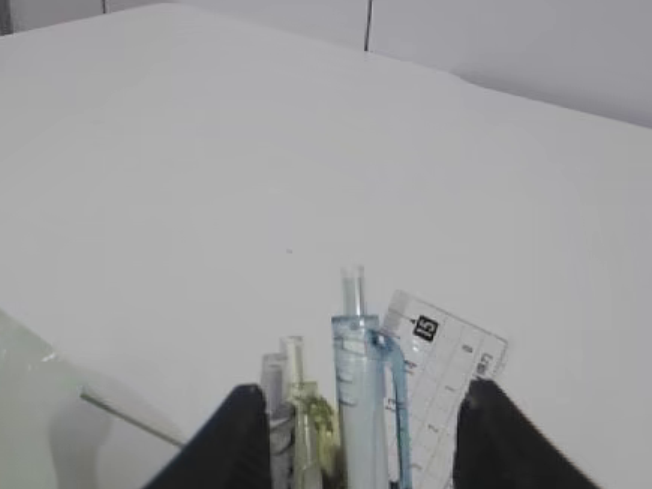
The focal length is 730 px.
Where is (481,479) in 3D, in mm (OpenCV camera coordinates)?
(21, 32, 100)

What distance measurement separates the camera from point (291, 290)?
42.6 cm

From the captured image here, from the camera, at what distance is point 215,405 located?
13.50 inches

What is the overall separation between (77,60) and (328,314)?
48.1cm

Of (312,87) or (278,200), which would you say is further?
(312,87)

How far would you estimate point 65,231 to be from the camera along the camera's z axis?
467 mm

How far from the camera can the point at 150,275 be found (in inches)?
16.99

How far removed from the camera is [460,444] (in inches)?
4.45

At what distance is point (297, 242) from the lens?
0.473 metres

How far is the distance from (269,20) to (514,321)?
625 mm

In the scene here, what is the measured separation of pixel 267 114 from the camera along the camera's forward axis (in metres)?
0.664

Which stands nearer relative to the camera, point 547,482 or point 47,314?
point 547,482

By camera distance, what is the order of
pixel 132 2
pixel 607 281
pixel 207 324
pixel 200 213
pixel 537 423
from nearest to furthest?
1. pixel 537 423
2. pixel 207 324
3. pixel 607 281
4. pixel 200 213
5. pixel 132 2

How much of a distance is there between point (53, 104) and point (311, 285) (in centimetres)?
34.5

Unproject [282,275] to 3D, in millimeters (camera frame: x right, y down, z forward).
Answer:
(-26, 18, 440)

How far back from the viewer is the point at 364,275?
0.445 m

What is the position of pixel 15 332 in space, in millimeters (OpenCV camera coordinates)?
(-122, 35, 299)

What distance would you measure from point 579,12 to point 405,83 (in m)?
0.183

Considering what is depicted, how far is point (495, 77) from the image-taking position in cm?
79.0

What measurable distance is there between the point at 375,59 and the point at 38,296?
0.531m

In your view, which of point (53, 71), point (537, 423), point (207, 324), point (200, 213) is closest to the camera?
point (537, 423)

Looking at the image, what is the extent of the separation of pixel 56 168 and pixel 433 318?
443 millimetres
